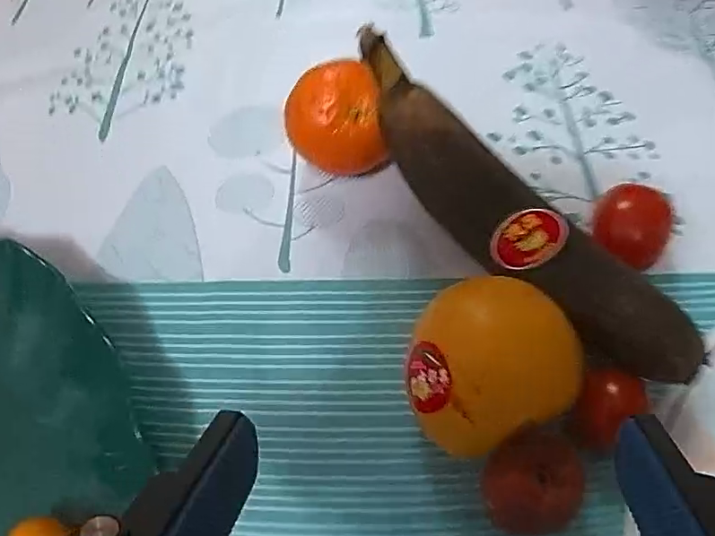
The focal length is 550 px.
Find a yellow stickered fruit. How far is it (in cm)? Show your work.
Position in the image: (494, 354)
Edge pixels: (409, 400), (566, 318)
Apparent size = √((566 - 409)² + (400 - 318)²) = 177 px
Real size ≈ 5.0 cm
Depth = focal length × real size / apparent size = 550 × 5.0 / 177 = 15.5 cm
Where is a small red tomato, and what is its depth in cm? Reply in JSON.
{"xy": [634, 216], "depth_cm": 19.2}
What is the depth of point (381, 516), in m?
0.170
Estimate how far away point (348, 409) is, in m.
0.183
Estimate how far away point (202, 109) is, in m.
0.234
